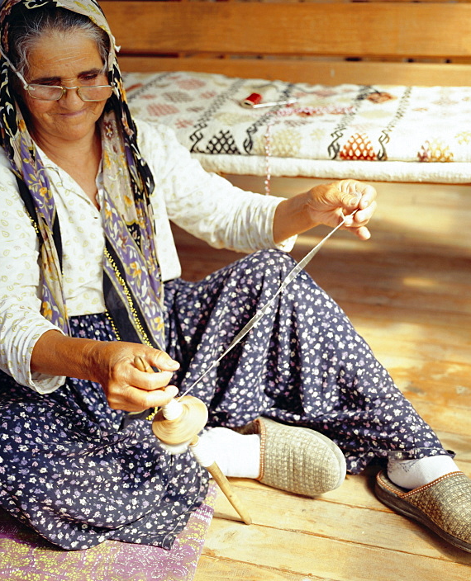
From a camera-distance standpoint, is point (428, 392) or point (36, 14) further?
point (428, 392)

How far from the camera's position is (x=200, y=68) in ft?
9.70

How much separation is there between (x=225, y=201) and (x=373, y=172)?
567mm

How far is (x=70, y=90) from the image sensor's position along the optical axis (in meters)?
1.39

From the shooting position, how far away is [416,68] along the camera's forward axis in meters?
2.73

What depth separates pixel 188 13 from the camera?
2.82 meters

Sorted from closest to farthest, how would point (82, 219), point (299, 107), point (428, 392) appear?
point (82, 219) → point (428, 392) → point (299, 107)

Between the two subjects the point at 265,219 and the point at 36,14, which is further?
the point at 265,219

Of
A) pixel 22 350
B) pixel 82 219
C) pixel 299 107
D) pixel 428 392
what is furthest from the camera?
pixel 299 107

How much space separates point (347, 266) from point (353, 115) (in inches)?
25.6

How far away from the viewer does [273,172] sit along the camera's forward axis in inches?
85.8

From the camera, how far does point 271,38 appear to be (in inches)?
110

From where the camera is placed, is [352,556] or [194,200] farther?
[194,200]

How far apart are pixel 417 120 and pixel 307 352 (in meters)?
1.00

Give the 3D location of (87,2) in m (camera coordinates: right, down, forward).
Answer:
(-0.28, -0.55, 1.42)

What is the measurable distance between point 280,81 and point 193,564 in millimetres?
1927

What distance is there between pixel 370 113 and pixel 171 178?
88 centimetres

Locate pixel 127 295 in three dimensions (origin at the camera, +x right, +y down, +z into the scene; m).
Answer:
(-0.23, 0.01, 1.56)

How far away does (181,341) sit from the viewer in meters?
1.69

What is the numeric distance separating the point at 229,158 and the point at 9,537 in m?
1.20

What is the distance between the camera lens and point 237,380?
161 centimetres

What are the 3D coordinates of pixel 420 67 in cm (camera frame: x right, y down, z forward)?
(68, -83, 273)

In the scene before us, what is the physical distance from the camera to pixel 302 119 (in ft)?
7.45
